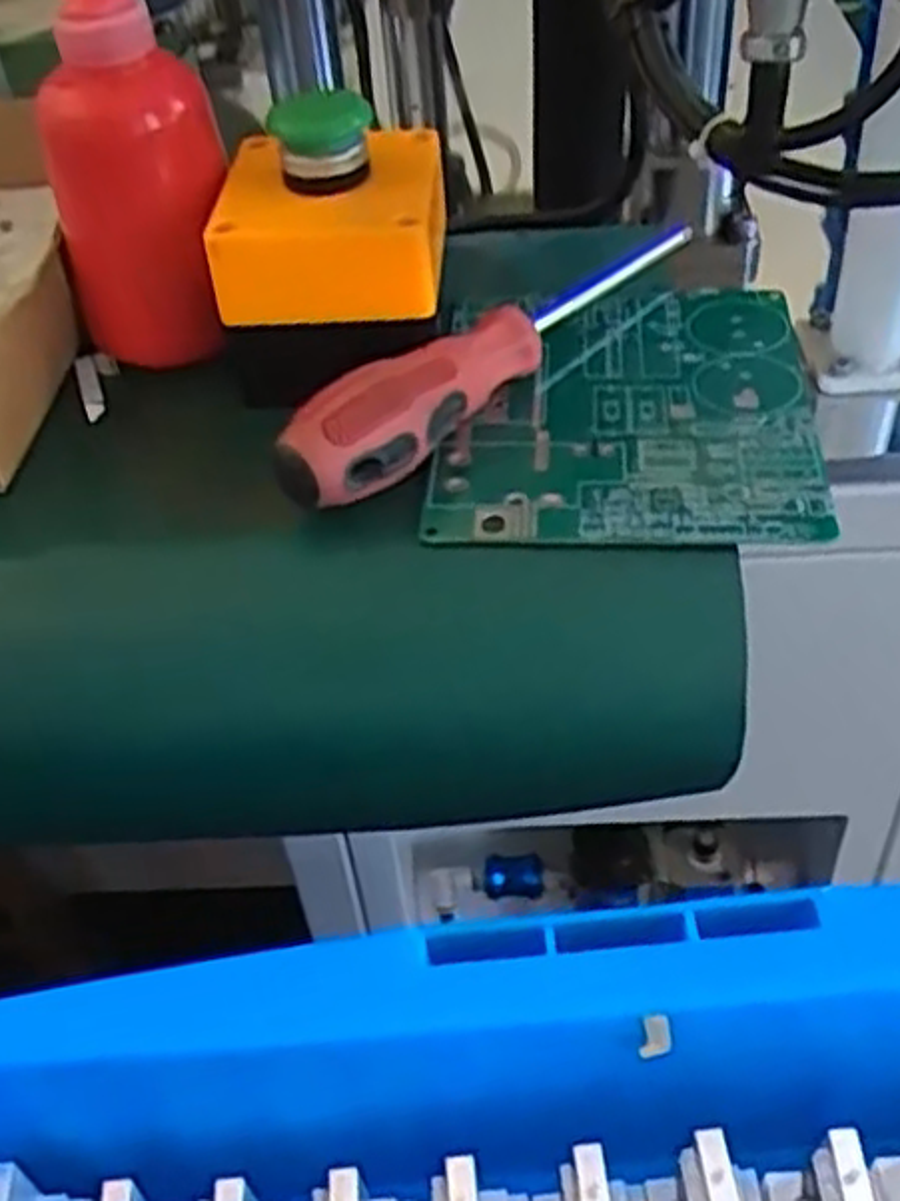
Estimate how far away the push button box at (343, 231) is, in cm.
38.9
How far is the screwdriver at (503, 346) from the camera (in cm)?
39.5
